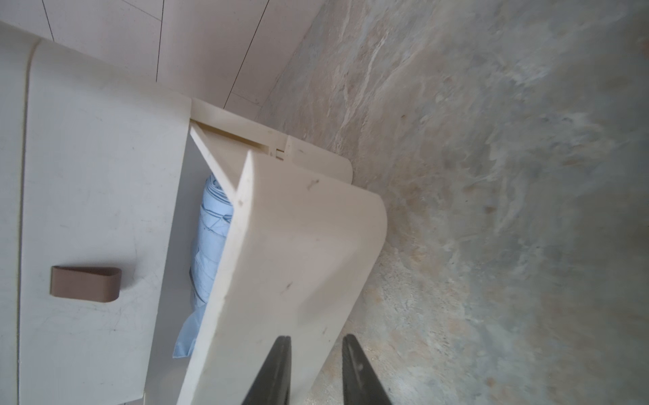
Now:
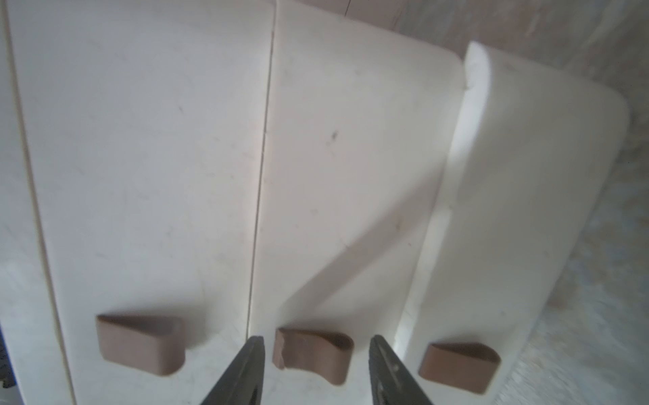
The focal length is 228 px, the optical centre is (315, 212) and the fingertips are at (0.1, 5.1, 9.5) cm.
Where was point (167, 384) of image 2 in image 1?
[99, 316]
